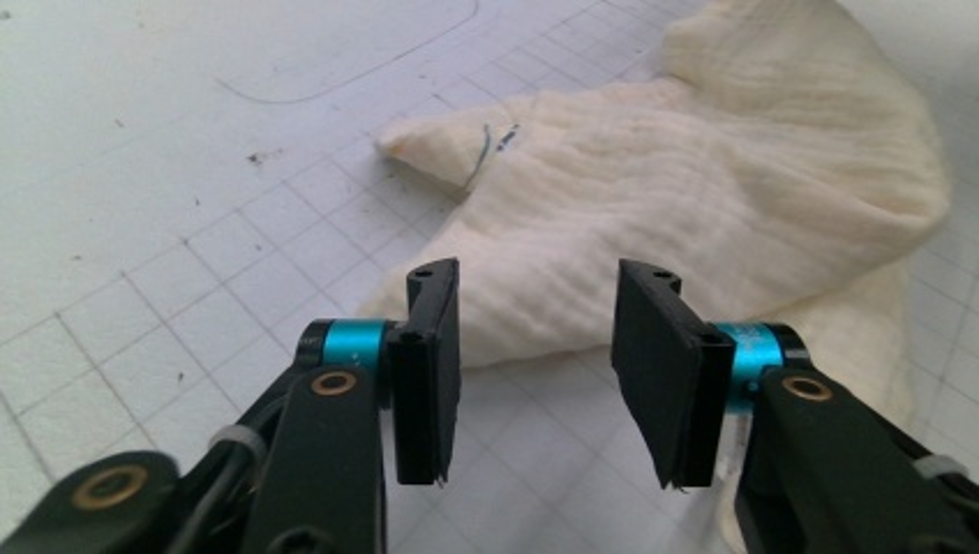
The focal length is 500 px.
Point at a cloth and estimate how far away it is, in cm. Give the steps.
Pixel: (693, 183)
Edge pixels: (376, 145), (939, 224)
Apparent size = sqrt((939 - 376)^2 + (224 - 145)^2) = 569 px
Actual size ≈ 20.3 cm
Depth = focal length * actual size / apparent size = 500 * 20.3 / 569 = 17.8 cm
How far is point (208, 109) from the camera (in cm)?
20.4
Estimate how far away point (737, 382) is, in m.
0.075
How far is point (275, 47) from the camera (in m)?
0.233
